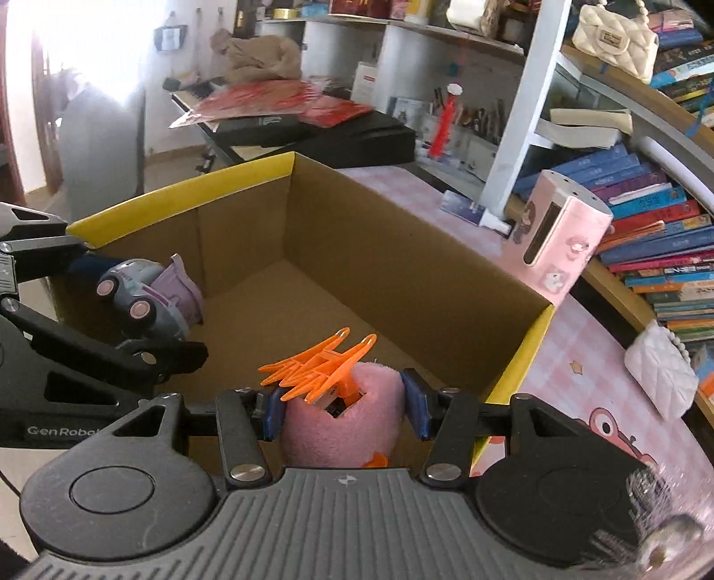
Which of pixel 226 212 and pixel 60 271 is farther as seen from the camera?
pixel 226 212

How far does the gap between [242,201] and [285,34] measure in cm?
118.1

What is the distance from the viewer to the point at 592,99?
0.44m

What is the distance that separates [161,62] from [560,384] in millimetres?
2580

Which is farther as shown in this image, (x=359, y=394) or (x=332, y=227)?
(x=332, y=227)

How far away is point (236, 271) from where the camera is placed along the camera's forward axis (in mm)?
296

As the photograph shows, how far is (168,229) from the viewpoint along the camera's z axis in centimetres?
21.1

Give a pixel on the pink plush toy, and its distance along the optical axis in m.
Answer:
(339,424), 0.103 m

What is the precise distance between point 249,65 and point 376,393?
113.0 cm

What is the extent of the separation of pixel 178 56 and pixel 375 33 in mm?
1653

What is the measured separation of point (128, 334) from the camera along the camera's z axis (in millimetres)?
132

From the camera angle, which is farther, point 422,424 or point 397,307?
point 397,307

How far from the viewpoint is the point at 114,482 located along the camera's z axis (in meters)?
0.04

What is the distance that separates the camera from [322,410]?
0.11 metres

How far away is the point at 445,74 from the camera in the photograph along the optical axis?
719mm

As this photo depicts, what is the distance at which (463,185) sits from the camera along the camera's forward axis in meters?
0.60

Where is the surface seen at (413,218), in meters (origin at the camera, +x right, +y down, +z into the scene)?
(0.045, -0.051, 0.212)

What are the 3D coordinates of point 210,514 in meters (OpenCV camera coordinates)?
(-0.022, 0.036, 0.044)
